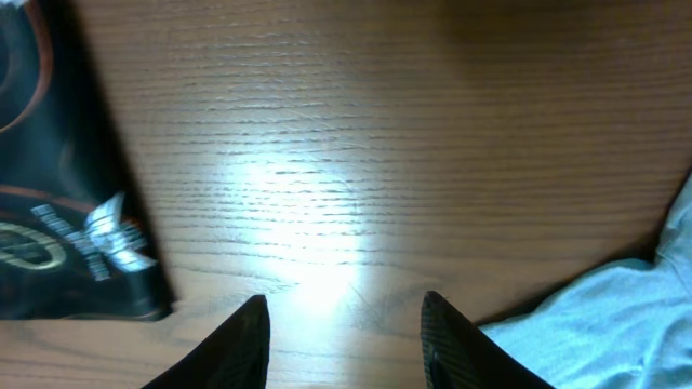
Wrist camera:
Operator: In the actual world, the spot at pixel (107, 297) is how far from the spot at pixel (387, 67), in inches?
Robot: I'd say 8.1 in.
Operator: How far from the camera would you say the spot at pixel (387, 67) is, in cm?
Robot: Close to 15.4 cm.
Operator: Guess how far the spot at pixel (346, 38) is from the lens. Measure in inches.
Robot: Maybe 5.9 in.
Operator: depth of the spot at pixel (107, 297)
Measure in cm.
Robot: Around 20.8 cm.
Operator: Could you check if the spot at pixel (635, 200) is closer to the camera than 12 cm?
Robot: no
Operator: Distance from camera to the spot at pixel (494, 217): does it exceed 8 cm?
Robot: yes
